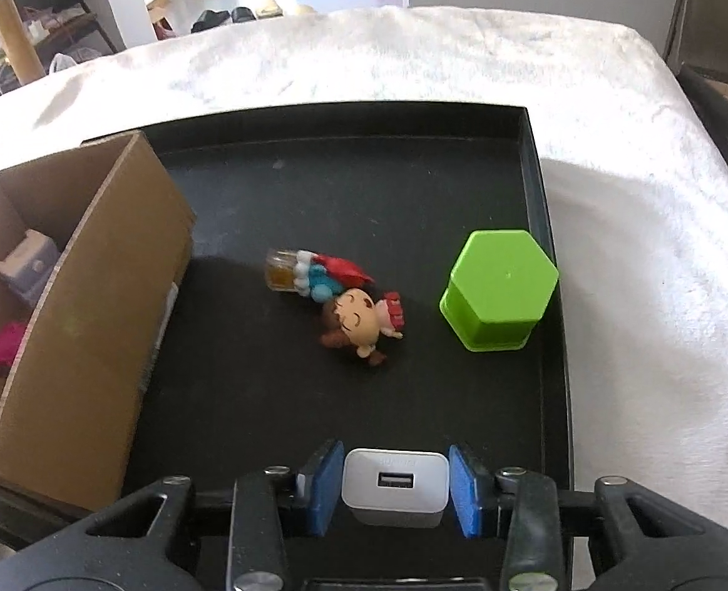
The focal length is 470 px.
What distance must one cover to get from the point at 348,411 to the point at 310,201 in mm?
160

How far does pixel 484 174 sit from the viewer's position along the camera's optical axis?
32.3 cm

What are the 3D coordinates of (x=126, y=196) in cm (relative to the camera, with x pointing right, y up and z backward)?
(-12.7, 5.5, -22.2)

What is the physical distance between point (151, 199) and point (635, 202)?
321mm

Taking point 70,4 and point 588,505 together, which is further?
point 70,4

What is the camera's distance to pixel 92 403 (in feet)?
0.648

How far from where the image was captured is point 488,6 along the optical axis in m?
1.307

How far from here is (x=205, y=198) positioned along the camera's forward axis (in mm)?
344

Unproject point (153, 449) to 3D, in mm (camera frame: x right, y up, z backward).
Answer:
(-118, -82, -229)

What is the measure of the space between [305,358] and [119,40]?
190.8 centimetres

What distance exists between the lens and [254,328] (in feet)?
0.878

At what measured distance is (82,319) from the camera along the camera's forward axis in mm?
195

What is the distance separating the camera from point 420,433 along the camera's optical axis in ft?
0.722

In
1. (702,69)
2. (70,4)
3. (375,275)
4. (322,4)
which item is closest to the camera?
(375,275)

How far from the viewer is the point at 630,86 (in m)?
0.396

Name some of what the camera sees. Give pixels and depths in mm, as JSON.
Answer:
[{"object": "black tray", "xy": [359, 176], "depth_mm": 335}, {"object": "white USB charger", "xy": [395, 486], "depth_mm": 120}, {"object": "green hexagonal box", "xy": [500, 289], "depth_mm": 207}]

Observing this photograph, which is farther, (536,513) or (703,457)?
(703,457)
